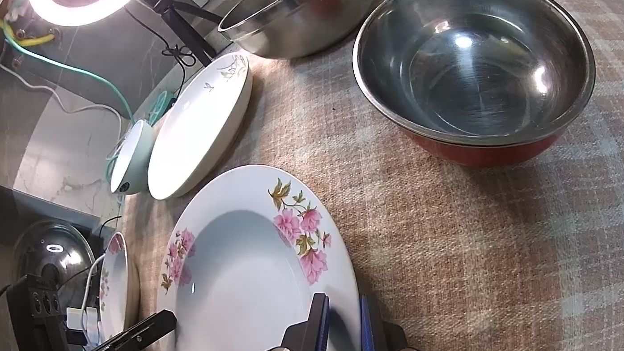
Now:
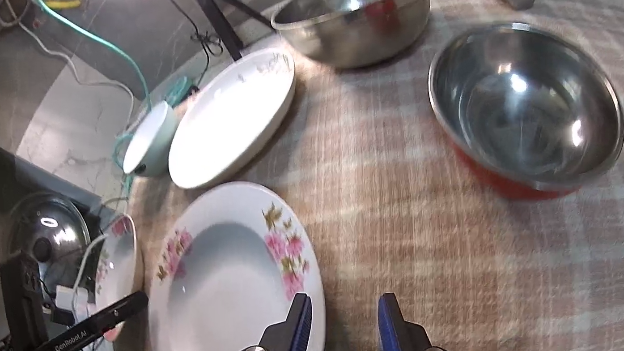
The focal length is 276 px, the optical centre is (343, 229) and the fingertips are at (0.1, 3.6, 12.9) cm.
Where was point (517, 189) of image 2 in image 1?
[475, 156]
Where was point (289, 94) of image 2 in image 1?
[243, 94]
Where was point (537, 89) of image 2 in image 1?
[488, 41]
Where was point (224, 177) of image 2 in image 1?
[190, 187]
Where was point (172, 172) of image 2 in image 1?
[150, 186]
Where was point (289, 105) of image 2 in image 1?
[246, 106]
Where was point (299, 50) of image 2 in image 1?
[249, 48]
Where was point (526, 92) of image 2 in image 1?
[477, 46]
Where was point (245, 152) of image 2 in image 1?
[203, 161]
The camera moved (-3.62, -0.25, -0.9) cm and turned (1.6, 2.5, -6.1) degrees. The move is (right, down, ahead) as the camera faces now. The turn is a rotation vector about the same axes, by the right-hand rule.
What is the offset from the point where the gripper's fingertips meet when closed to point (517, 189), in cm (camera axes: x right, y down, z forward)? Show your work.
Match in image 1: (475, 156)
Lens distortion: too large to triangulate
Depth by eye ≈ 11.0 cm
Right of the camera ≈ 8.1 cm
Down from the camera ≈ -1.9 cm
From the fingertips = (right, down, depth) - fingertips = (8.1, -1.9, 11.0) - (0.1, 3.6, 12.9) = (8.0, -5.5, -1.9) cm
Between the fingers? no
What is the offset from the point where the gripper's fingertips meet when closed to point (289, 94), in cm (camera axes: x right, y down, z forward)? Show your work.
Match in image 1: (243, 94)
Lens distortion: too large to triangulate
Depth by eye ≈ 22.0 cm
Right of the camera ≈ -4.8 cm
Down from the camera ≈ -11.9 cm
From the fingertips = (right, down, depth) - fingertips = (-4.8, -11.9, 22.0) - (0.1, 3.6, 12.9) = (-4.9, -15.5, 9.1) cm
Between the fingers? no
